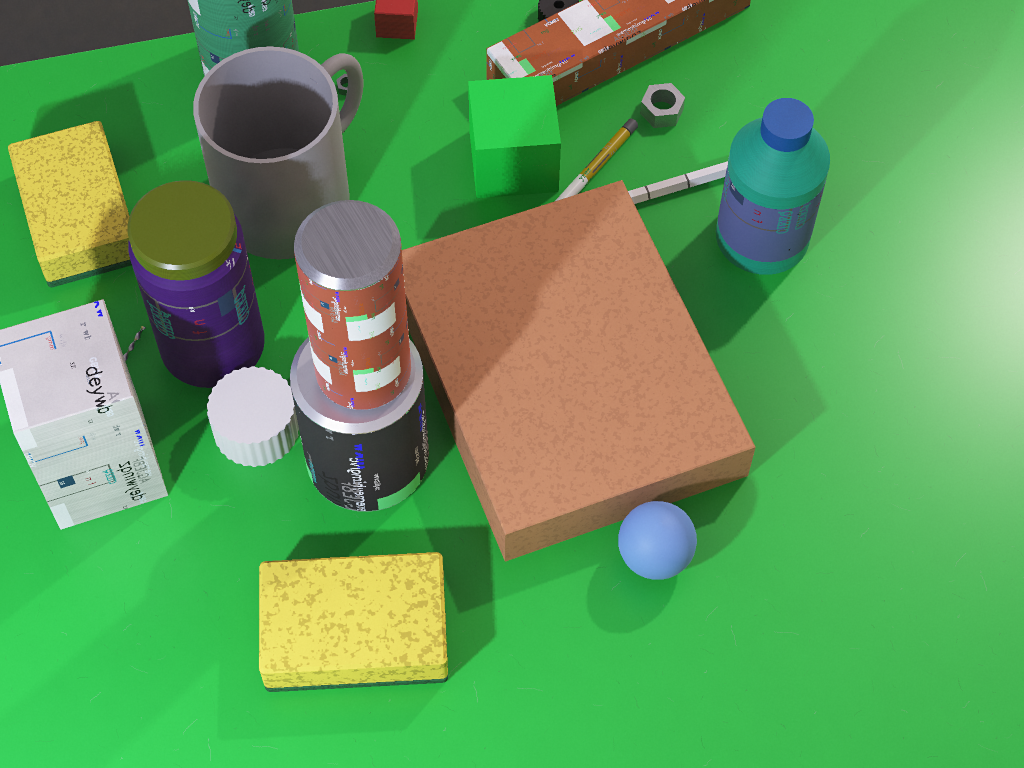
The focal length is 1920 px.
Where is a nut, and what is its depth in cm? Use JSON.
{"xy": [666, 96], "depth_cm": 128.6}
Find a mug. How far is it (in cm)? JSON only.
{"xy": [275, 123], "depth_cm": 124.2}
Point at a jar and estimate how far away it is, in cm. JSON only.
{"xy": [195, 281], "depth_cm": 107.8}
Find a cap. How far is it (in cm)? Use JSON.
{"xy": [253, 416], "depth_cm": 114.1}
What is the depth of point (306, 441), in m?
1.095
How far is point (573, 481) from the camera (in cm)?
111.2
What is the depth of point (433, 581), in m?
1.088
